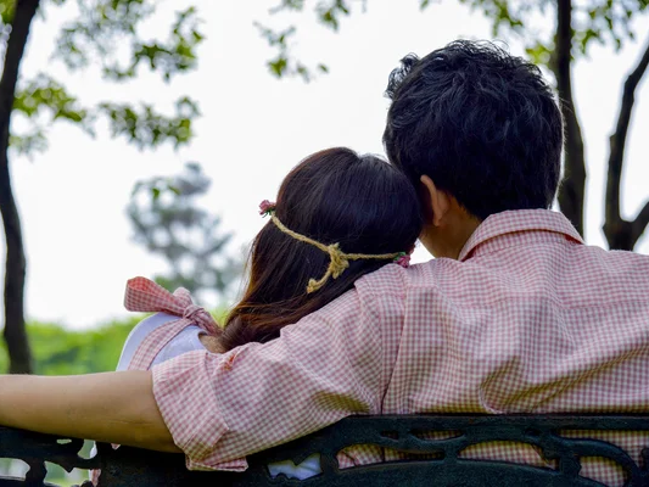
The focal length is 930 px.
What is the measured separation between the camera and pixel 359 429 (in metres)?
1.46

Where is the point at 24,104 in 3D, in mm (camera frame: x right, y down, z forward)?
(-1362, -634, 4233)

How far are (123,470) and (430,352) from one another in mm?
524

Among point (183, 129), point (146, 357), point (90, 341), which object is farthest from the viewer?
point (90, 341)

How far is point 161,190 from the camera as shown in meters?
3.70

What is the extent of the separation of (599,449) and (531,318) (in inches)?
9.1

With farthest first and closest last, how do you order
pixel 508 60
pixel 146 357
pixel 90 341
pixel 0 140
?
pixel 90 341, pixel 0 140, pixel 508 60, pixel 146 357

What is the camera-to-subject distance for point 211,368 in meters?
1.44

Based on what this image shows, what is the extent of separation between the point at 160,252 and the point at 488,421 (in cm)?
1724

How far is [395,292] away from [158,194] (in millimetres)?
2358

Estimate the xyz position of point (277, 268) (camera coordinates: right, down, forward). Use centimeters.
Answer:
(-9, 5, 173)

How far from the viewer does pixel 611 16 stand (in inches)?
141

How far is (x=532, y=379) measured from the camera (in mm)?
1489

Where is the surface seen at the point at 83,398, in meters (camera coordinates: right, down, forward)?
(-0.37, 0.24, 1.42)

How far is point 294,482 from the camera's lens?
4.83ft

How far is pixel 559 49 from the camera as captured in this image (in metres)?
3.32

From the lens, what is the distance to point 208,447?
4.57 ft

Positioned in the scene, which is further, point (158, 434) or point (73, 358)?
point (73, 358)

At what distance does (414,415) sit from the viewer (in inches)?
57.2

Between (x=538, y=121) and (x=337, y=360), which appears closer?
(x=337, y=360)

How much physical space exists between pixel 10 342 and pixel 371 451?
228 cm

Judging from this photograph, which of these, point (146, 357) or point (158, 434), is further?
point (146, 357)

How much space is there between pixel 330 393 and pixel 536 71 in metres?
0.98
